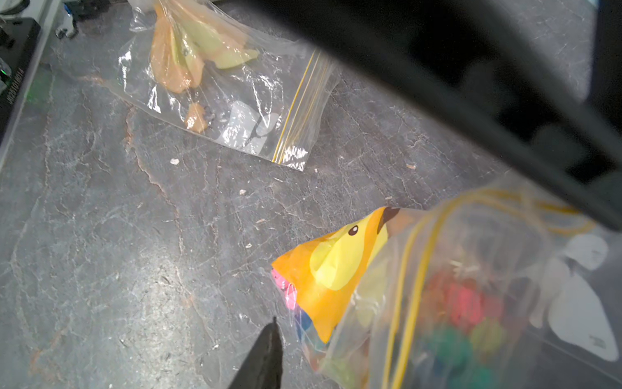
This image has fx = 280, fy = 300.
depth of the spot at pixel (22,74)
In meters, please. Around 0.306 meters.
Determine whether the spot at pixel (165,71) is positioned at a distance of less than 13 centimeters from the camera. No.
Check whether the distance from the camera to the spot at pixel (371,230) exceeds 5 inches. Yes.
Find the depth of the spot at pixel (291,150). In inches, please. Around 10.5 inches.
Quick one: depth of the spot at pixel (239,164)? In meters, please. Around 0.262 meters.
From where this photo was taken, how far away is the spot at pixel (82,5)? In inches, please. Around 13.5 inches.
